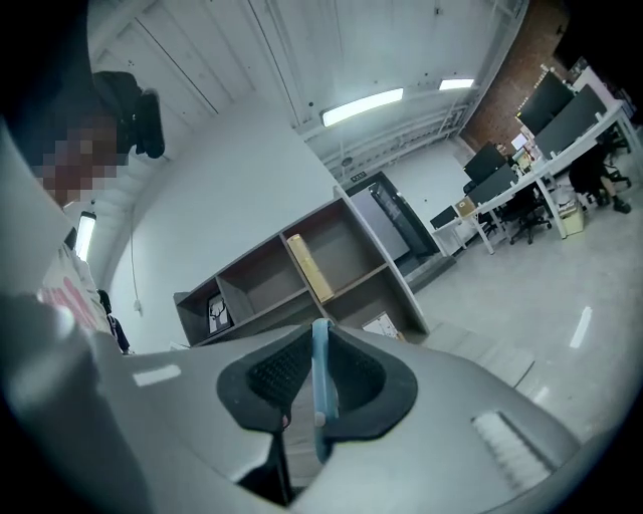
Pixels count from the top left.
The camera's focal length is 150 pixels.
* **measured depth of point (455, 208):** 194 cm
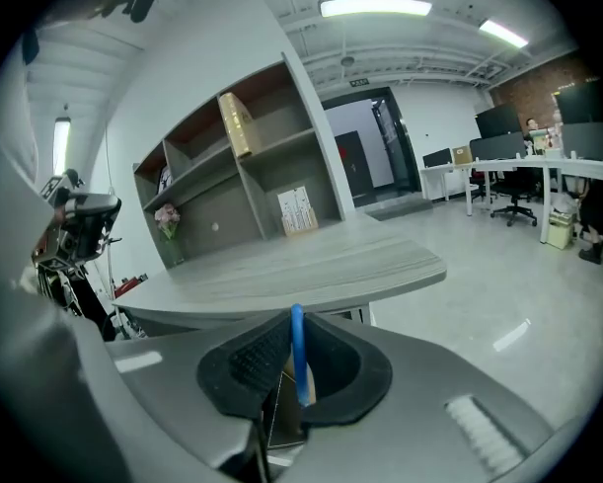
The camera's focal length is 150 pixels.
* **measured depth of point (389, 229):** 25 cm
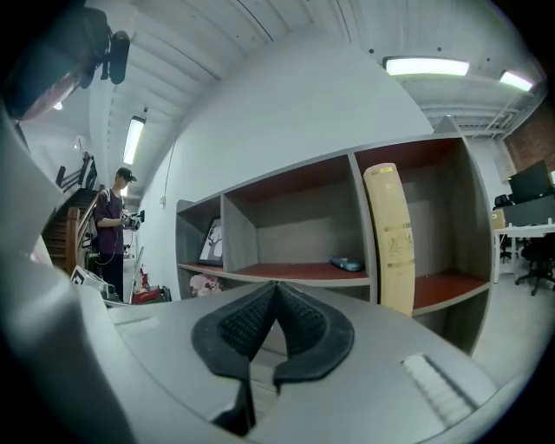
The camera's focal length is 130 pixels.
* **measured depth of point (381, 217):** 15 cm
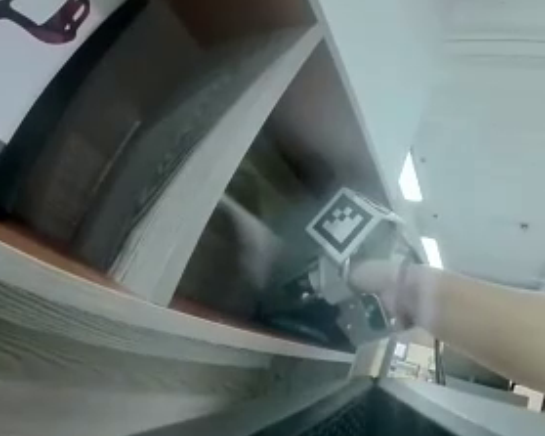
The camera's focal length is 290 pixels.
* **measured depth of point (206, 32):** 24 cm
